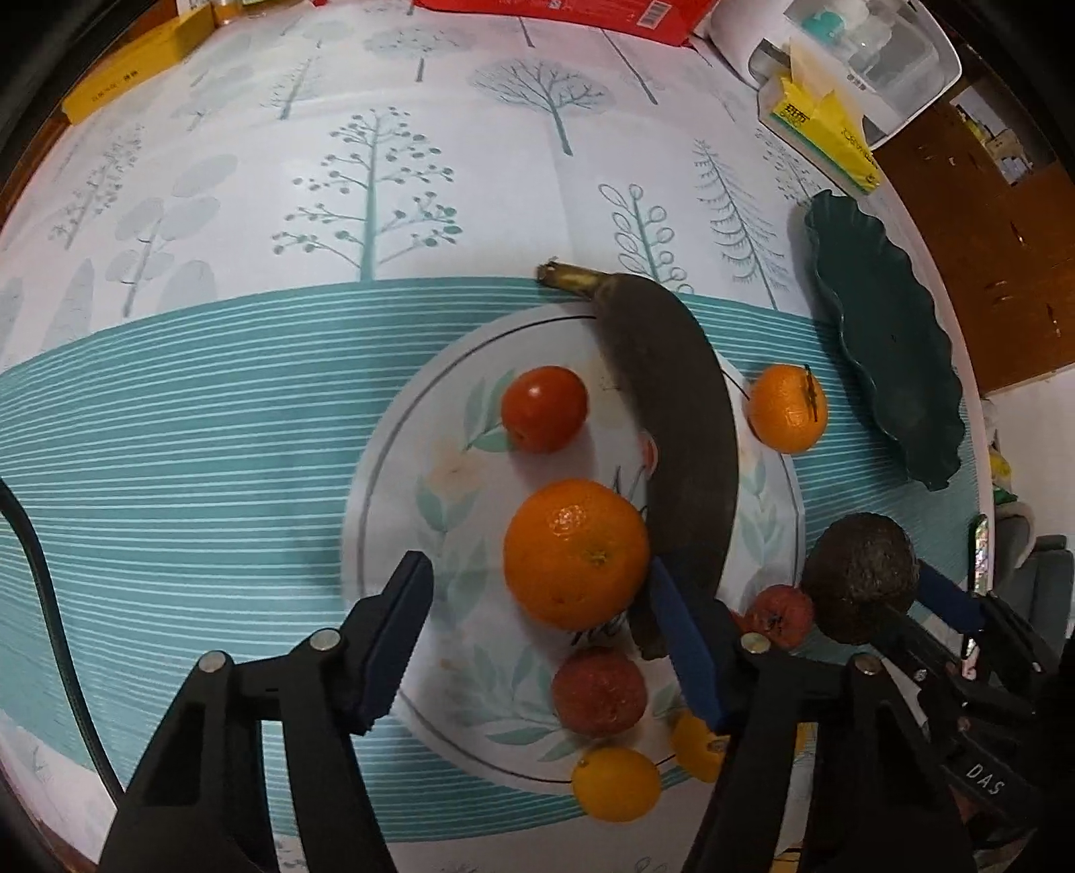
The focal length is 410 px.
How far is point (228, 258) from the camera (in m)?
0.126
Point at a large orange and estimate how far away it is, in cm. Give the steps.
Pixel: (576, 544)
Edges: (535, 618), (614, 492)
Apparent span = √((614 − 535)² + (618 − 492)²) = 149 px
Actual span ≈ 4.3 cm
Distance from the camera = focal length × actual span ÷ apparent span = 410 × 4.3 ÷ 149 = 11.8 cm
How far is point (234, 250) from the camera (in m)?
0.127
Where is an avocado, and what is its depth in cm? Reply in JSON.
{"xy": [860, 571], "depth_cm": 12.4}
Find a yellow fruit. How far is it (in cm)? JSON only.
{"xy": [613, 783], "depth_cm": 10.7}
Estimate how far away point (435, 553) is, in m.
0.131
